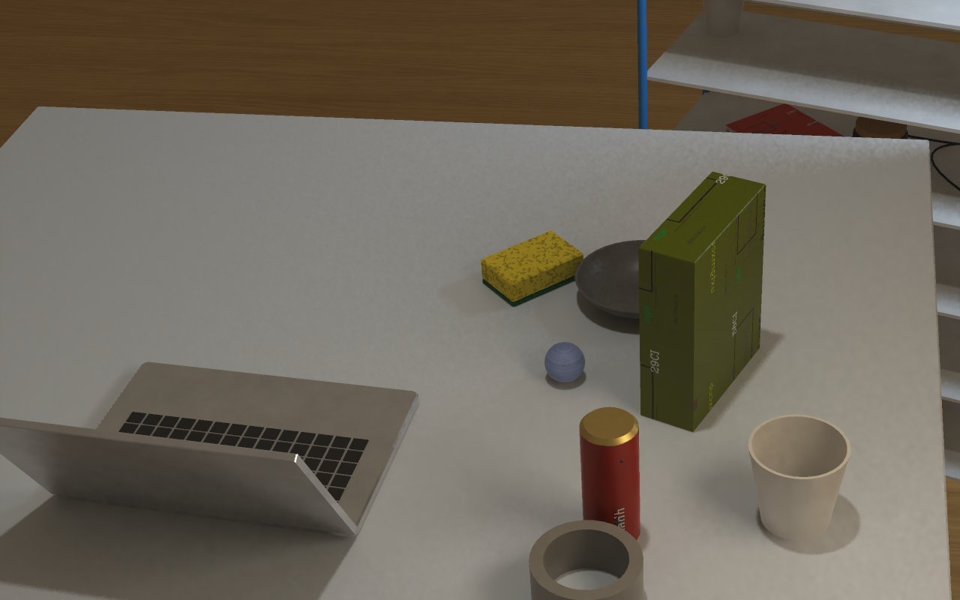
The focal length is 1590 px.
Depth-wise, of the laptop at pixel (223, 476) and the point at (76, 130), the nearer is the laptop at pixel (223, 476).
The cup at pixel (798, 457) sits 1.5 m from the camera.
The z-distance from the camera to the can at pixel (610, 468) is 1.4 m.
